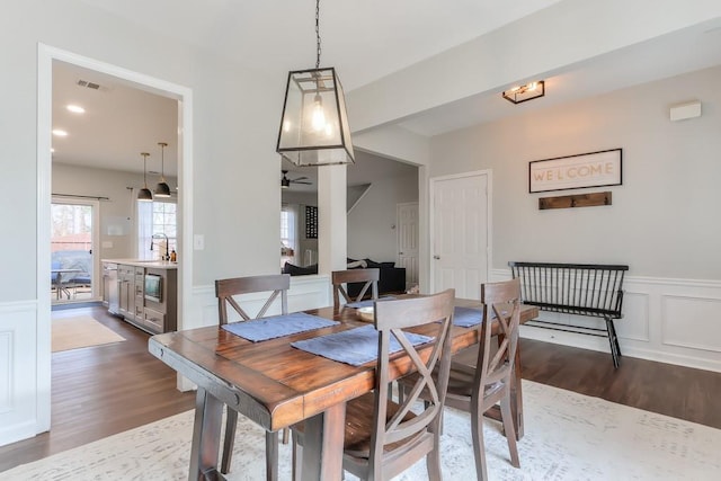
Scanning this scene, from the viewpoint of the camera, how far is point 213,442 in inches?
57.6

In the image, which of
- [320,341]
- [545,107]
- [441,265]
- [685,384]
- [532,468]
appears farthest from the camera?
[441,265]

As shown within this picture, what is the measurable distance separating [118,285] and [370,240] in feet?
17.3

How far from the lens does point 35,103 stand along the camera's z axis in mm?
2098

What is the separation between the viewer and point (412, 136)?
497cm

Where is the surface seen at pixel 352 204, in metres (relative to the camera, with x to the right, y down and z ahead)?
(-0.23, -0.99, 9.55)

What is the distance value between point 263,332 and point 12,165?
1.84m

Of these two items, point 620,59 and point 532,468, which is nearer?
point 532,468

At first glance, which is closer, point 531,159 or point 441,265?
point 531,159

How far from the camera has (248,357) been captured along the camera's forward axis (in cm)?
129

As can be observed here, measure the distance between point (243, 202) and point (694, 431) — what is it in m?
3.53

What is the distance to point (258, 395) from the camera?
0.97 m

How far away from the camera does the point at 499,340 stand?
2.14 metres

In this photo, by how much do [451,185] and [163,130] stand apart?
404 centimetres

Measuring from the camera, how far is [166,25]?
250cm

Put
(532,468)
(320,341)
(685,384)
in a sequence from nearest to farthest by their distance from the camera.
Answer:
(320,341) < (532,468) < (685,384)

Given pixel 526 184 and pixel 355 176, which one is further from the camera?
pixel 355 176

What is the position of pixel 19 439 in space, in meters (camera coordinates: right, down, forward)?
(-1.98, 1.16, 2.02)

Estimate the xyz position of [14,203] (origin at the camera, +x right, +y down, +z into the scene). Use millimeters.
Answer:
(-2028, -218, 2035)

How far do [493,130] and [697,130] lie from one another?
1.96 m

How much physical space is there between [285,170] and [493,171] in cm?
433

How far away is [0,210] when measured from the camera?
1990 millimetres

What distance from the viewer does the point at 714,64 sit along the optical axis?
3160 millimetres
